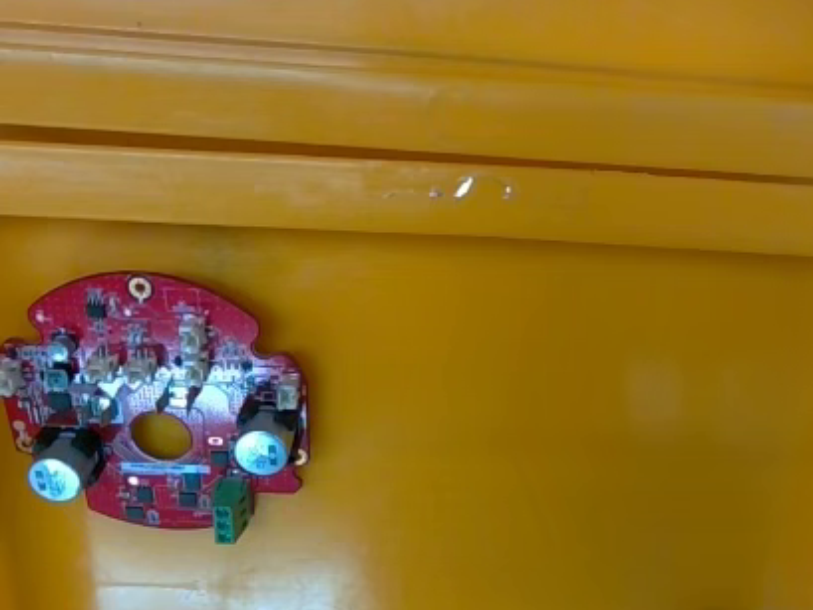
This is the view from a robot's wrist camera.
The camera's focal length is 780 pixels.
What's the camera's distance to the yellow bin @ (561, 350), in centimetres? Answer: Around 24.4 centimetres.
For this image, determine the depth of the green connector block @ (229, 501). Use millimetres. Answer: 241 millimetres from the camera.
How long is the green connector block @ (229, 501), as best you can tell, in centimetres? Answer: About 2.0 centimetres, I think.
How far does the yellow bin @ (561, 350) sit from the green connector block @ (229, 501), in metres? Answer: Around 0.113 metres.
